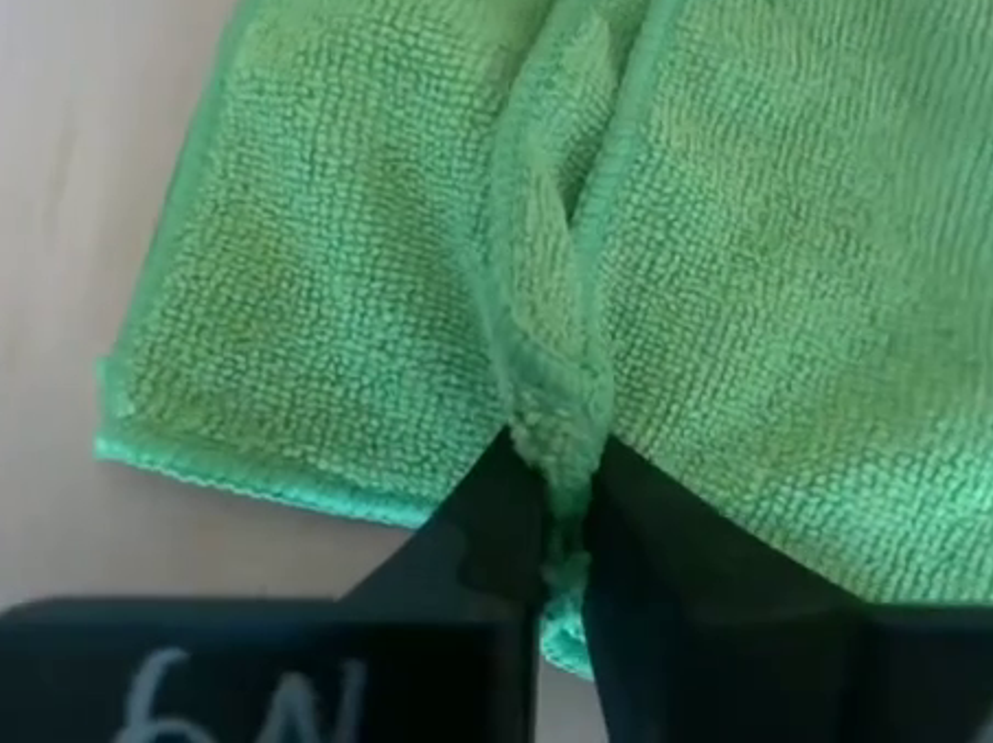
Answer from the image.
How far left or right of the fingertips is the bright green towel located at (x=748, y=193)?
A. left 38 mm B. right 38 mm
B
how far do I still have to push forward to be even with the bright green towel
A. 58 mm B. 29 mm
B
